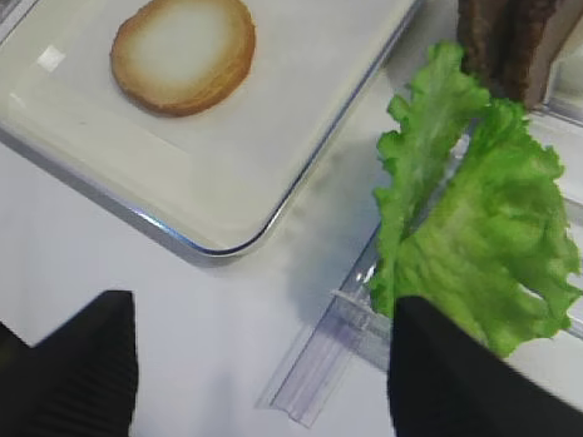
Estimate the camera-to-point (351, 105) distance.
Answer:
Around 35.3 cm
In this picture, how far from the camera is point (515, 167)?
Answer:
Around 22.7 cm
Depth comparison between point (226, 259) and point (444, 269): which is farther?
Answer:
Point (226, 259)
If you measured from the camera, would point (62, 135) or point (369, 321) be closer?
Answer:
Point (369, 321)
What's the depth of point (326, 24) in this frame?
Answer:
Around 38.5 cm
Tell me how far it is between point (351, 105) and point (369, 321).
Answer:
Around 12.4 cm
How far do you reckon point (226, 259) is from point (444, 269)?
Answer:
Around 12.9 cm
